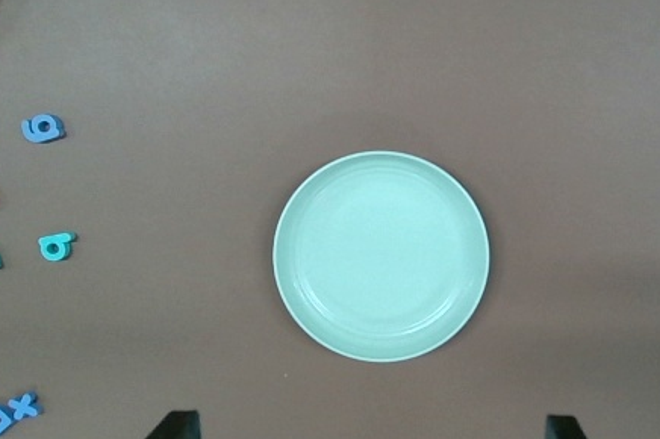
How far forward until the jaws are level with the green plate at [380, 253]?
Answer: ~395 mm
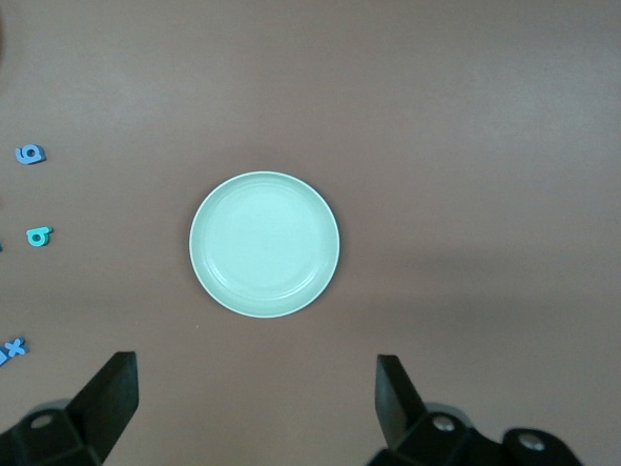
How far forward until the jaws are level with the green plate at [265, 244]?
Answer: ~396 mm
